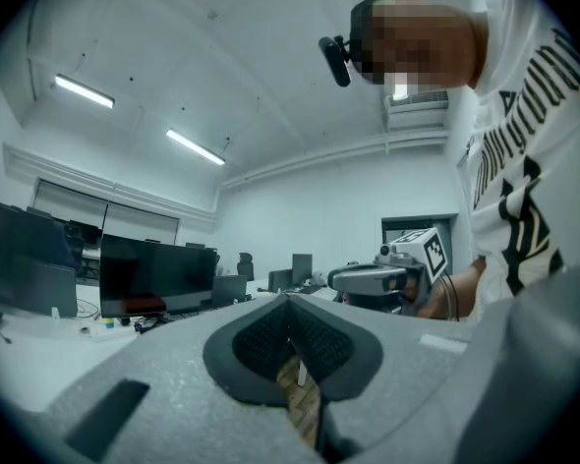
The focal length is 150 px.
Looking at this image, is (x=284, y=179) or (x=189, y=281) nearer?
(x=189, y=281)

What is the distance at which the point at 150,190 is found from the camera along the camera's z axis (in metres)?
2.52

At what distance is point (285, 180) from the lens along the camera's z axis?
3123 mm

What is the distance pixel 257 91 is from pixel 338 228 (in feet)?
8.18

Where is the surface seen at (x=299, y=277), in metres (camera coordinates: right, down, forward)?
(0.123, 0.602, 1.910)

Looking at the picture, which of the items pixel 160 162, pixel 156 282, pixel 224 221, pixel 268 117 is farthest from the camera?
pixel 224 221

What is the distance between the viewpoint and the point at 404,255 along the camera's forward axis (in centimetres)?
19.7

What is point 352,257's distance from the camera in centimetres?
220.5

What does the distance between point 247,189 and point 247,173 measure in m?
0.54

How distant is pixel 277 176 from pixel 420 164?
110.87 inches

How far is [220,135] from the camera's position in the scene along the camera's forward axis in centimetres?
257.2

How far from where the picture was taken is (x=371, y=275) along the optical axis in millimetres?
173

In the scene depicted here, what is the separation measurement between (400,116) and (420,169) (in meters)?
0.90

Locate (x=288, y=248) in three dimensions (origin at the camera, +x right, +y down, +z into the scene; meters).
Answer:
(-0.028, 0.310, 2.810)

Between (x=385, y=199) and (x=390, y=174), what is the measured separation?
44.8 centimetres

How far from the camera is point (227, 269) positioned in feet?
11.82

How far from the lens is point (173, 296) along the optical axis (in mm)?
641

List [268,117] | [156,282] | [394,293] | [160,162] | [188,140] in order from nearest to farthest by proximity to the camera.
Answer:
1. [394,293]
2. [156,282]
3. [188,140]
4. [268,117]
5. [160,162]

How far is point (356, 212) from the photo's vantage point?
2291 mm

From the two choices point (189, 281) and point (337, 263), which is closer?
point (189, 281)

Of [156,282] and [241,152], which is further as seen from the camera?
[241,152]

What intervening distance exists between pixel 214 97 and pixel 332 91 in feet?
6.15

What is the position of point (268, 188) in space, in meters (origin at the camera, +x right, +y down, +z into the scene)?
(-0.490, -1.014, 3.325)
